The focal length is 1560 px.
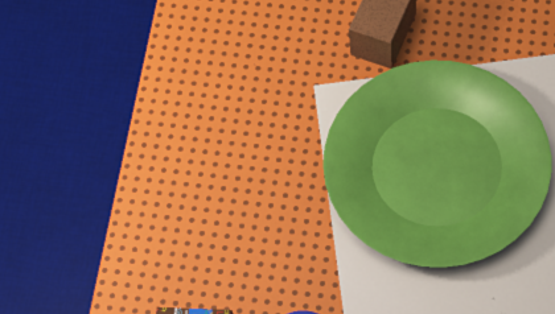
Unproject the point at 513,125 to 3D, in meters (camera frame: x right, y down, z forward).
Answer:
(0.226, -0.030, 1.489)

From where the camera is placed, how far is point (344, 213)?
1460 mm

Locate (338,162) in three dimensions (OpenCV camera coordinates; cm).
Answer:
(5.9, 0.6, 148.5)

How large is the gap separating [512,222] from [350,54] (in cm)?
24.1

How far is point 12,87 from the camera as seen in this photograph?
2.46 m

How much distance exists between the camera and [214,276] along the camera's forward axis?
1461 millimetres

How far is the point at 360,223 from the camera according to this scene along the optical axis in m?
1.46

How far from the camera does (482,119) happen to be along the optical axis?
4.922 feet

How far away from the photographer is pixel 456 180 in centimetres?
147.7

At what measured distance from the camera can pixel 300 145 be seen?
1511 millimetres

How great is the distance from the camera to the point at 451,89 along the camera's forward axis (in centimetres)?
151.1

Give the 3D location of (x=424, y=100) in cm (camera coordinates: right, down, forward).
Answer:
(14.3, -5.5, 151.3)

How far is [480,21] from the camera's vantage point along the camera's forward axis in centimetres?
155.3
